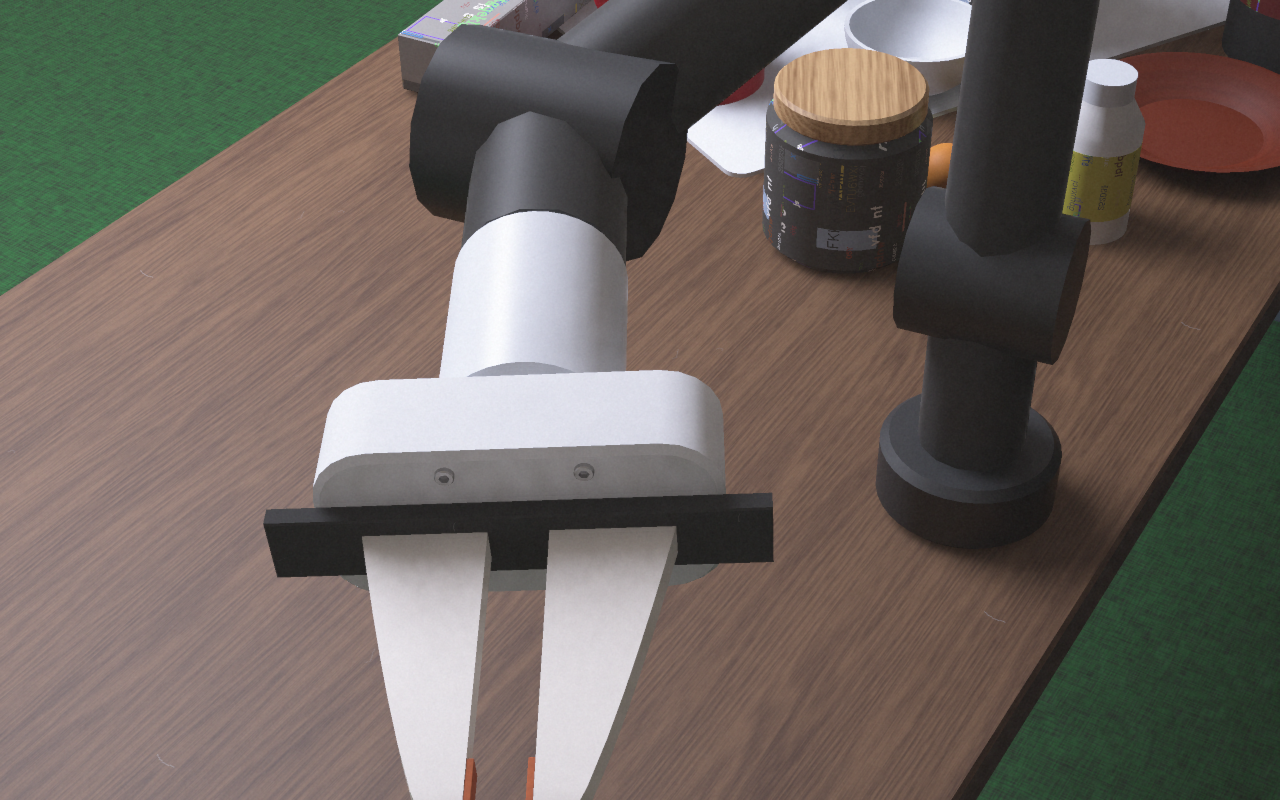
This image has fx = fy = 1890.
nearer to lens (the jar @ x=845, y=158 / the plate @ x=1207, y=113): the jar
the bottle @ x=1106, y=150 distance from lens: 40 inches
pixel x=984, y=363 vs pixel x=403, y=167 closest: pixel x=984, y=363
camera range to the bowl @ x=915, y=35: 47 inches
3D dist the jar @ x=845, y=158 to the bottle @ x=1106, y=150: 6 inches
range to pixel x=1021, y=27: 29 inches
